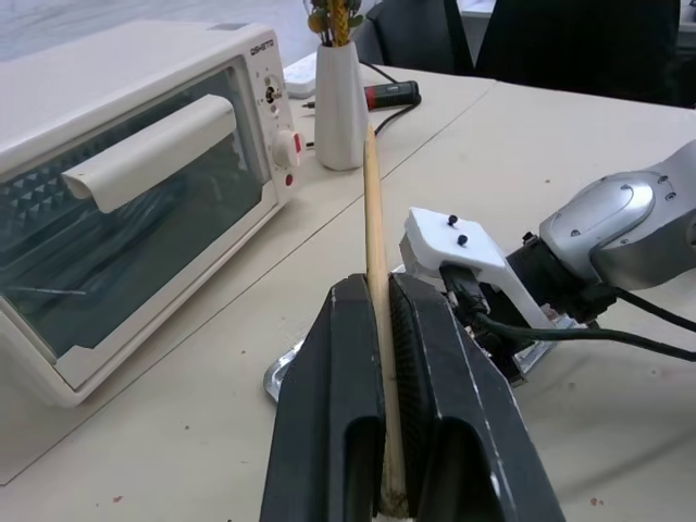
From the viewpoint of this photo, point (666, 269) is 22.2 cm away.
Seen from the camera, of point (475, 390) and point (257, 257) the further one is point (257, 257).
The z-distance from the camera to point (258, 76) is 37.1 cm.
